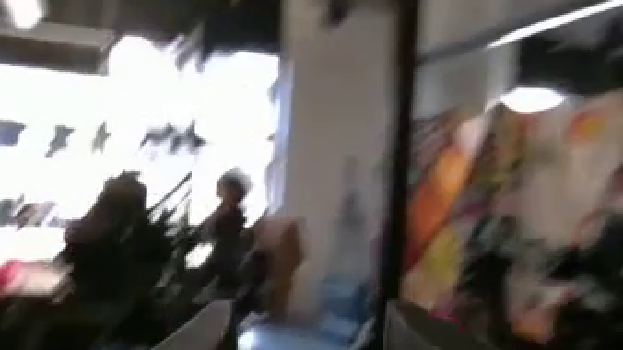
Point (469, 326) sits 309.2 centimeters from the camera.
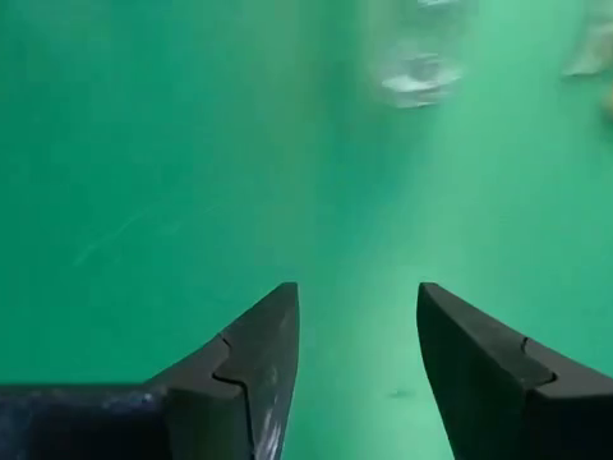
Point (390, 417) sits 23.1 centimeters from the camera.
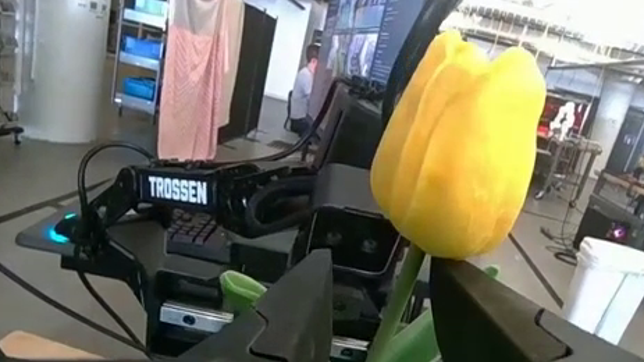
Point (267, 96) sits 523.7 centimeters from the camera.
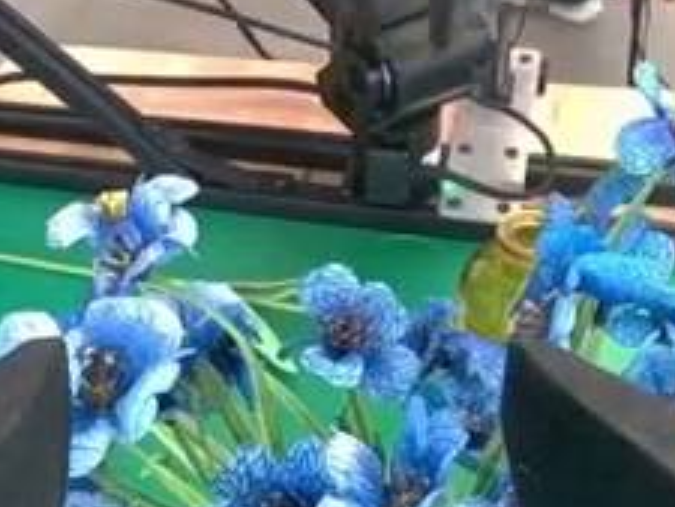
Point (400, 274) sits 63.9 centimeters from the camera.
